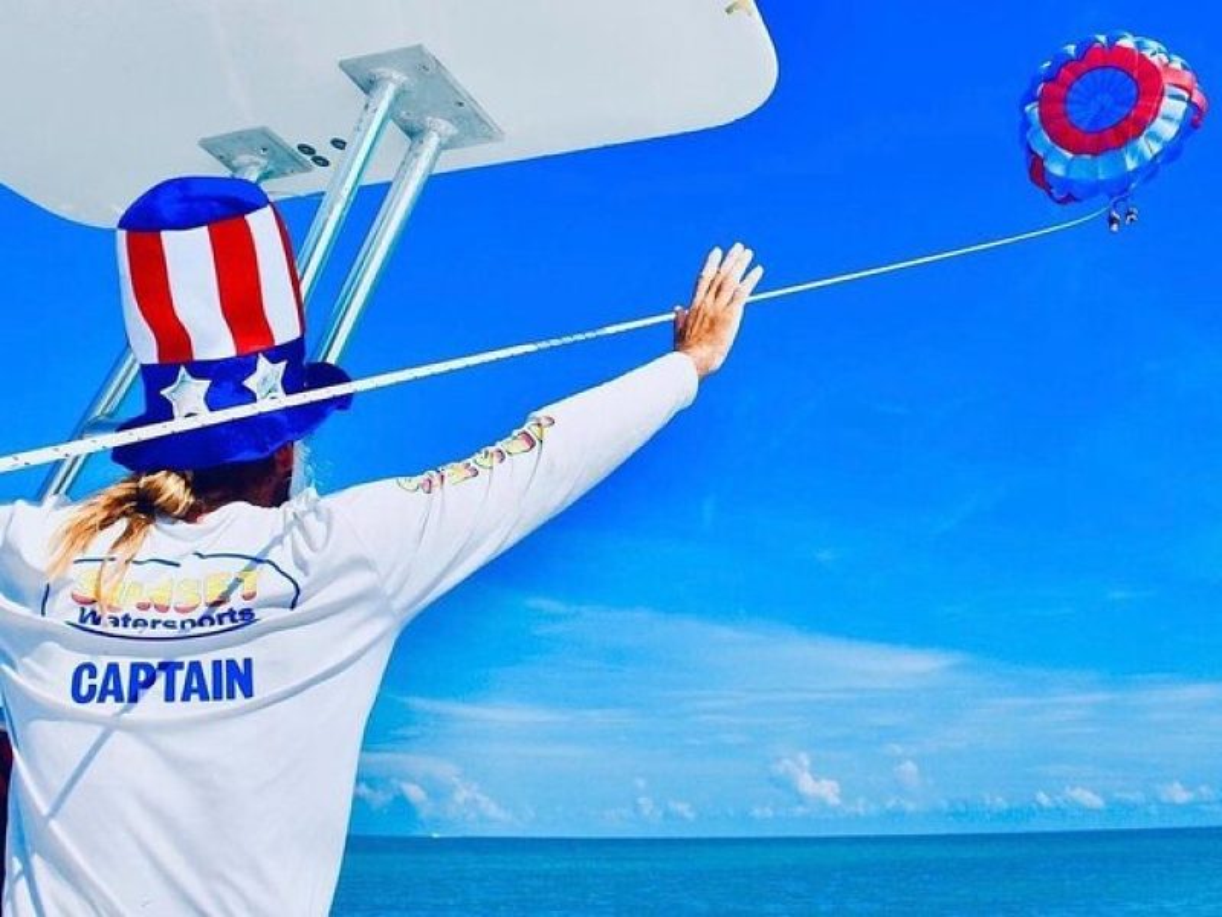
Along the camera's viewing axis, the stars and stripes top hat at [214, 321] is 93.9 in out.
